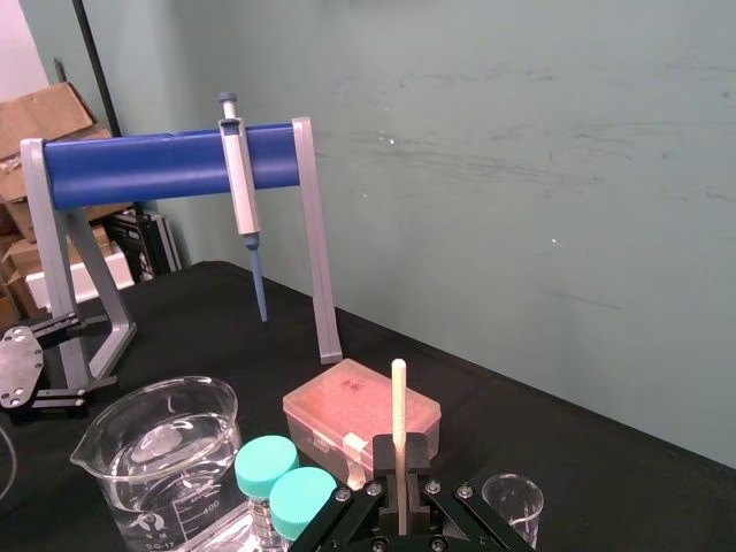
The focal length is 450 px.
Q1. In this image, which is closer: the spot at pixel <338, 367> or the spot at pixel <196, 350>?
A1. spot at pixel <338, 367>

Q2. Checking: how far is the spot at pixel <125, 37> from my camera right now? (in centimetres)
A2. 144.8

Q3. need distance the spot at pixel <338, 367> to the spot at pixel <300, 208>
(in centimetres)
A3. 74.1

Q4. Give the depth of the spot at pixel <645, 305> relative to the camera. (in centimetres)
A4. 63.6

